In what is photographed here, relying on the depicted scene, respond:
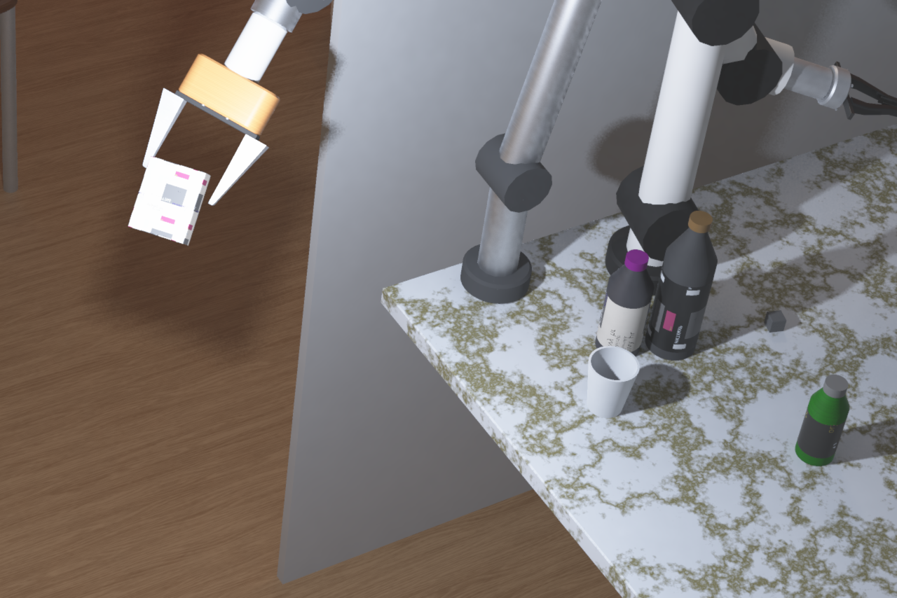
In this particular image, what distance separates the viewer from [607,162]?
136.30 inches

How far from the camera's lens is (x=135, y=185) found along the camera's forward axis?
4.421 metres

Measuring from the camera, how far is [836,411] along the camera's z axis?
113.29 inches

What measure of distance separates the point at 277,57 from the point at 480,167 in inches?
73.30

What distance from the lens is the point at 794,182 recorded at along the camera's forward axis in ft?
11.095

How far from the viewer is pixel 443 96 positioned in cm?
316.3

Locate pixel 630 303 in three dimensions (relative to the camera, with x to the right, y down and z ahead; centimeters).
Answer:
(24.0, 0.6, 297.5)

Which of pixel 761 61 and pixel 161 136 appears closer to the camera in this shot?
pixel 161 136

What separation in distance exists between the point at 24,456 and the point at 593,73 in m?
1.242

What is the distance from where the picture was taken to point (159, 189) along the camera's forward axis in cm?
270.8

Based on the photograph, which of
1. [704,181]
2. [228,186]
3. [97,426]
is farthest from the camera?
[97,426]

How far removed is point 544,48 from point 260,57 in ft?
1.278

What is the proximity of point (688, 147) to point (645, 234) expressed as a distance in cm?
14.2

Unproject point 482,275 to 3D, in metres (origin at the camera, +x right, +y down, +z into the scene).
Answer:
(0.047, -0.032, 3.088)

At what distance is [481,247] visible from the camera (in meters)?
3.084

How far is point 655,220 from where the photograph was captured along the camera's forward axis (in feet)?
10.040

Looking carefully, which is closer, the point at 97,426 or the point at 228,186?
the point at 228,186
